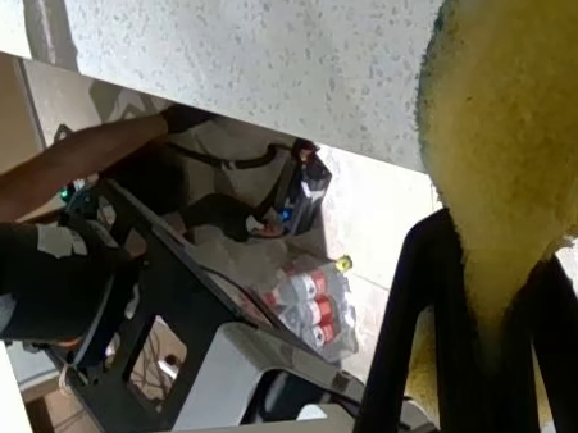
Of the spot at column 356, row 227 and the spot at column 301, row 113, the lower depth value goes to the spot at column 301, row 113.
The camera's distance to the spot at column 242, row 144 comes out to 2.1 metres.
The camera's distance to the spot at column 305, row 28 comes out to 0.3 metres.
